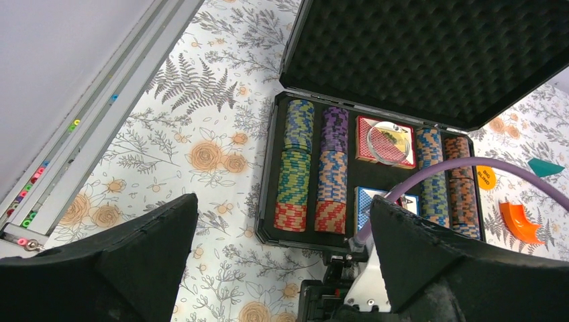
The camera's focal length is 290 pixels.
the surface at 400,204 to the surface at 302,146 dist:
15.2 centimetres
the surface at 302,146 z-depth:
36.9 centimetres
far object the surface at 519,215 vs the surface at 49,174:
the surface at 519,215
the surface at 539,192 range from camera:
54.1 centimetres
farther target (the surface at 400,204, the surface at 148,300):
the surface at 400,204
